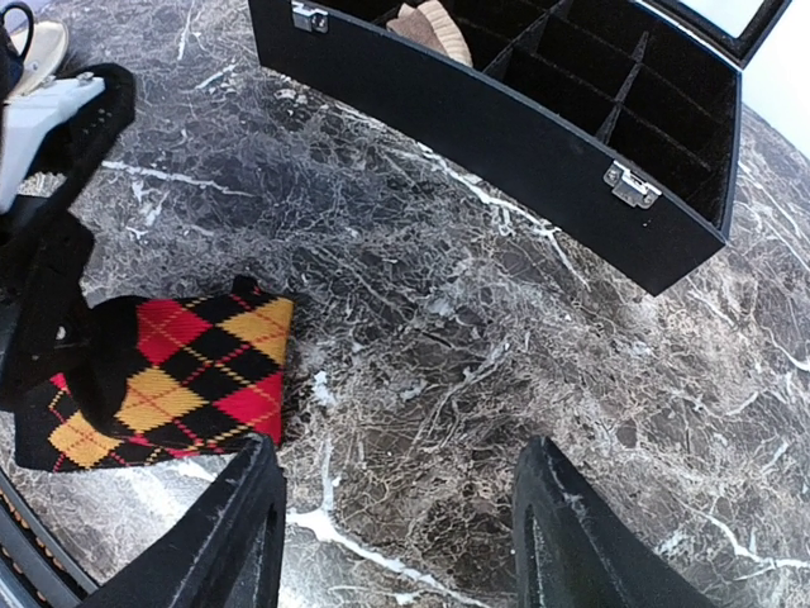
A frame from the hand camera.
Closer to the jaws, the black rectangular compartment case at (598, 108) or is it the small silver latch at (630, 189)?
The small silver latch
